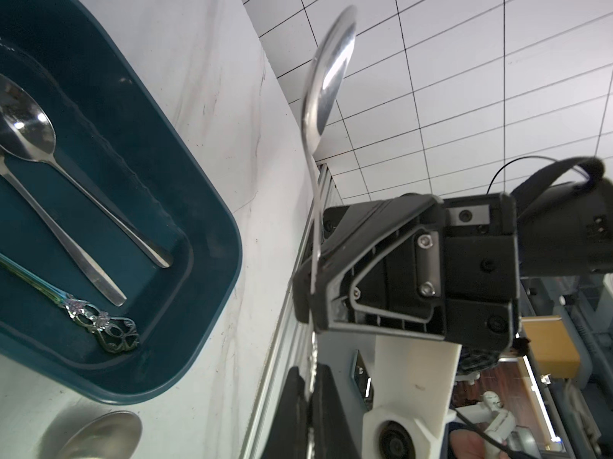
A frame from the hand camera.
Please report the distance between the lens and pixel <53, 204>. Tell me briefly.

Looks like 18.2 centimetres.

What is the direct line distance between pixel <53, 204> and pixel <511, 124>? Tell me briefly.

Around 78.2 centimetres.

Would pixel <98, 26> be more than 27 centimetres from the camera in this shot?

No.

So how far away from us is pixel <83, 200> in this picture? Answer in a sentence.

Pixel <83, 200> sits about 20.0 centimetres away.

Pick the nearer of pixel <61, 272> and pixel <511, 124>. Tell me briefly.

Pixel <61, 272>.

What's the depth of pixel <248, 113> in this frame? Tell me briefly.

43.4 centimetres.

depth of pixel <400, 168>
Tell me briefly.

71.1 centimetres or so.

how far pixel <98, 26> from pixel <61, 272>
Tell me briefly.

approx 16.1 centimetres

